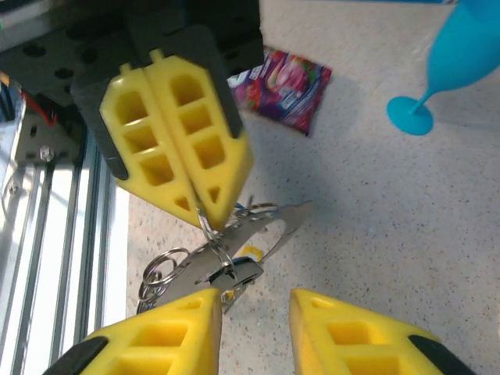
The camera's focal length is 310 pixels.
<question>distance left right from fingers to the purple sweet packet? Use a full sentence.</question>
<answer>The side-to-side move that centers the gripper on the purple sweet packet is 4.1 centimeters right.</answer>
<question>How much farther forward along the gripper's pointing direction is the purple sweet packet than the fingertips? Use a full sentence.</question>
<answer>In the gripper's forward direction, the gap from the tips to the purple sweet packet measures 36.4 centimeters.</answer>
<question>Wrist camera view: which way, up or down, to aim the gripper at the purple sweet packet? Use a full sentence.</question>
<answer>In the wrist camera frame, the gripper points at the purple sweet packet by going up.</answer>
